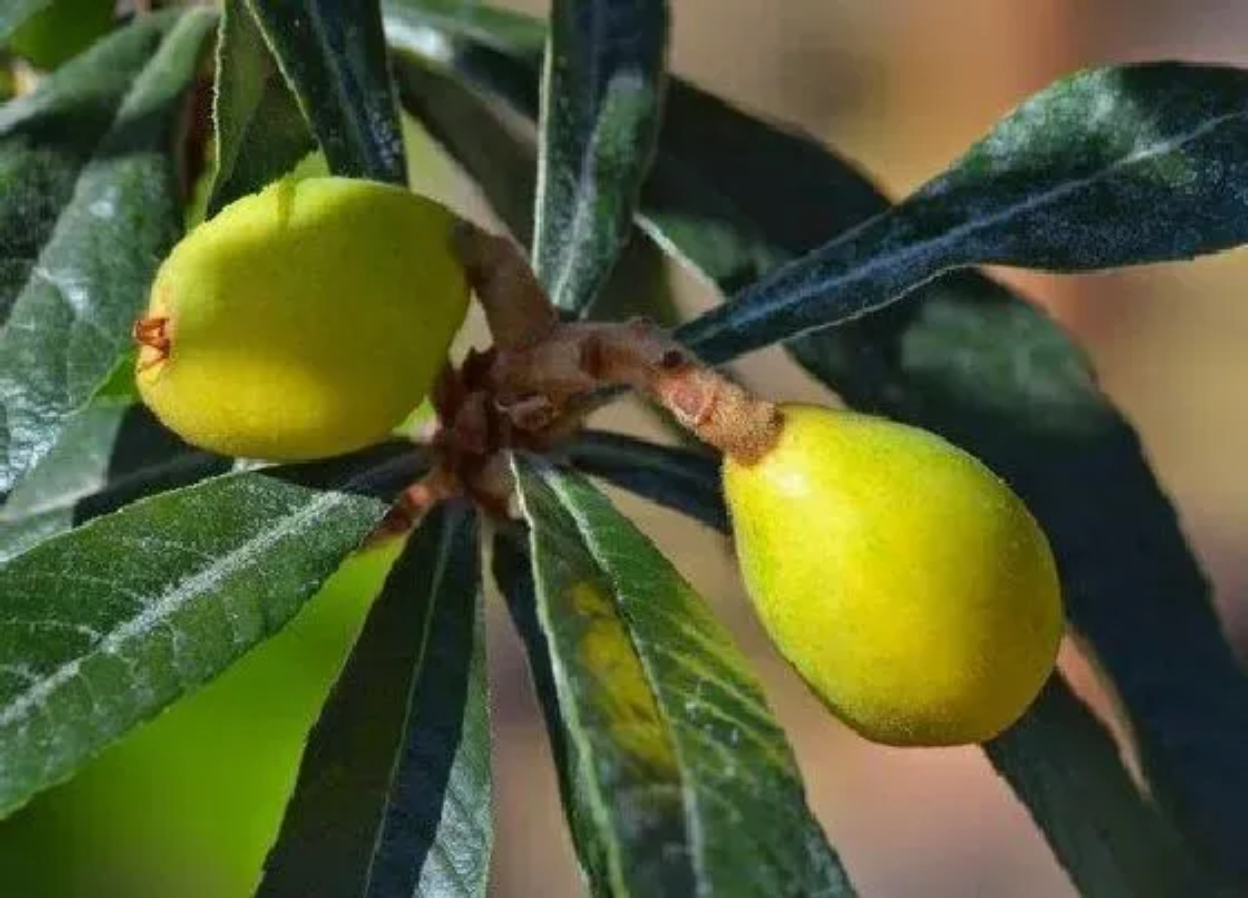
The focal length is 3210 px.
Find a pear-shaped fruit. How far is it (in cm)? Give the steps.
Position in the image: (894, 576)
Endpoints: (774, 446), (1024, 709)
Size in the image = sqrt((1024 - 774)**2 + (709 - 446)**2) = 363 px
Actual size ~ 4.2 cm
Depth = focal length * actual size / size in the image = 3210 * 4.2 / 363 = 37.1 cm
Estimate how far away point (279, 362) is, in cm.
37.6
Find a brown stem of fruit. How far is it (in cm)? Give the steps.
Position in the image: (596, 359)
Endpoints: (457, 252), (774, 444)
Size in the image = sqrt((774 - 457)**2 + (444 - 252)**2) = 371 px
Actual size ~ 4.6 cm
Depth = focal length * actual size / size in the image = 3210 * 4.6 / 371 = 39.8 cm
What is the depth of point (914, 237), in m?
0.44
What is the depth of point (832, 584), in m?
0.37
